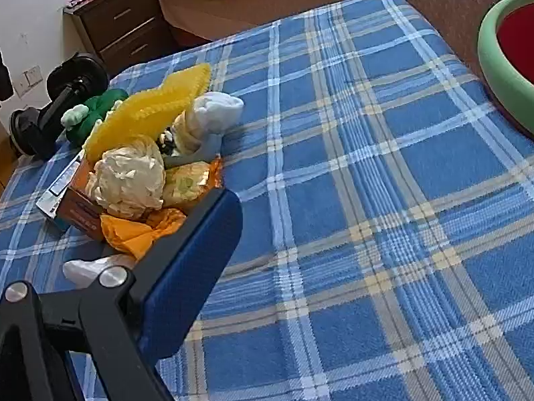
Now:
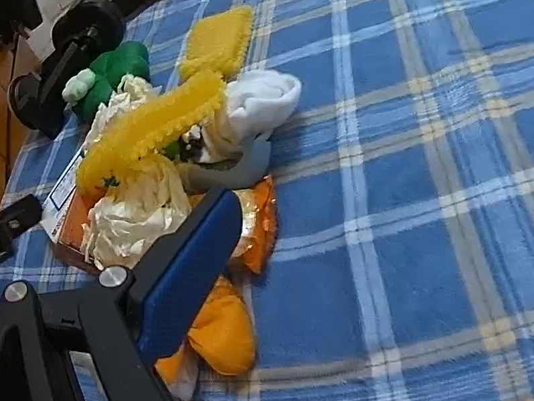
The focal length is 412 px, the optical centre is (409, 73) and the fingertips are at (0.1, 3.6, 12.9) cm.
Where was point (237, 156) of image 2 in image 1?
[198, 147]
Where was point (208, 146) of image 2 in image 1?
[177, 146]
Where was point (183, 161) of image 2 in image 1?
[160, 150]
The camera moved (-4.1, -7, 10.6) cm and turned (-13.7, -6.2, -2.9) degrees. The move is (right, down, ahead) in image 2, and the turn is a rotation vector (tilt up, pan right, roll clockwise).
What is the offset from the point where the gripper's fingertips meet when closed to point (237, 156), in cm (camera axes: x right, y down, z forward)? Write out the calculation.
In image 1: (198, 147)
Lens distortion: large, but it mostly cancels out here
Without the rotation = (198, 147) rotated by (13.7, 6.2, 2.9) degrees = (253, 37)
Disparity in y = 37 − 156 = -119 px
Pixels from centre = 37 − 73 = -36 px
Depth = (focal length × move down − pixels from centre × move ahead) ÷ disparity = (412 × (-7) − (-36) × 10.6) ÷ (-119) = (-2884 − (-381.6)) ÷ (-119) = -2502.4 ÷ (-119) = 21.0 cm
Right of the camera ≈ -9.4 cm
Down from the camera ≈ 4.6 cm
Offset = (right, down, depth) − fingertips = (-9.4, 4.6, 21.0) − (0.1, 3.6, 12.9) = (-9.5, 1.0, 8.1) cm
If I closed now, would that point be between the fingertips? no
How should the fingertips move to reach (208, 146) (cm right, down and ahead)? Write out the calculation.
In image 1: (177, 146)
Lens distortion: large, but it mostly cancels out here
Without the rotation = (177, 146) rotated by (13.7, 6.2, 2.9) degrees = (234, 35)
Disparity in y = 35 − 146 = -111 px
Pixels from centre = 35 − 73 = -38 px
Depth = (focal length × move down − pixels from centre × move ahead) ÷ disparity = (412 × (-7) − (-38) × 10.6) ÷ (-111) = (-2884 − (-402.8)) ÷ (-111) = -2481.2 ÷ (-111) = 22.4 cm
Right of the camera ≈ -12.1 cm
Down from the camera ≈ 4.4 cm
Offset = (right, down, depth) − fingertips = (-12.1, 4.4, 22.4) − (0.1, 3.6, 12.9) = (-12.2, 0.8, 9.5) cm
If I closed now, would that point be between the fingertips? no
